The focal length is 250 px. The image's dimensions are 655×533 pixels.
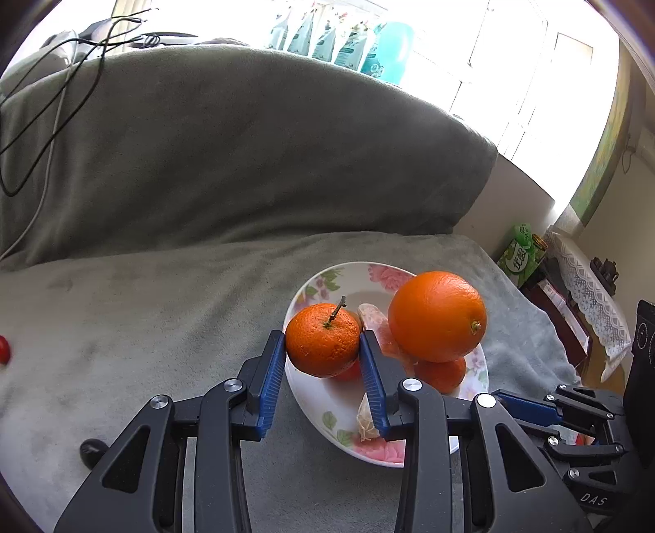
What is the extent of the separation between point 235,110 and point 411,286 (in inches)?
8.25

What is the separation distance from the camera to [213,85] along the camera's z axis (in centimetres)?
15.8

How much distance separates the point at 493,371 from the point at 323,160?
297 millimetres

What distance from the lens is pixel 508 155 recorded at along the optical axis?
1394 mm

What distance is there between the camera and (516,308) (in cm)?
30.3

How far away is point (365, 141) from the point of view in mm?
258

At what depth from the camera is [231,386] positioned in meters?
0.08

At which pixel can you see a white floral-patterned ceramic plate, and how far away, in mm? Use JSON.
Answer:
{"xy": [328, 414], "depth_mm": 135}

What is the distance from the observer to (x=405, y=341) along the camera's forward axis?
0.16 metres

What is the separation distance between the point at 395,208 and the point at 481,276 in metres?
0.18

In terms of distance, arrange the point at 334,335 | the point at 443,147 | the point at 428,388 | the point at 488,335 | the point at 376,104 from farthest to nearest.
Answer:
the point at 443,147
the point at 488,335
the point at 376,104
the point at 334,335
the point at 428,388

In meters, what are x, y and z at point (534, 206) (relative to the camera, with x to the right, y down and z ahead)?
(0.665, -0.209, 0.560)

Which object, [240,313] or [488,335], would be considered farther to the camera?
[488,335]

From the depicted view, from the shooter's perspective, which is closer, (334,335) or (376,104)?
(334,335)

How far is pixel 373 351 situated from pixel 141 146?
0.25 m

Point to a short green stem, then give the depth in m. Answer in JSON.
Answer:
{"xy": [334, 313], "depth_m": 0.115}

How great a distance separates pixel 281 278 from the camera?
0.23 metres

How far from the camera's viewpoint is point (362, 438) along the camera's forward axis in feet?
0.40

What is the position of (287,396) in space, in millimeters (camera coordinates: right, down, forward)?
(-24, 86, 159)
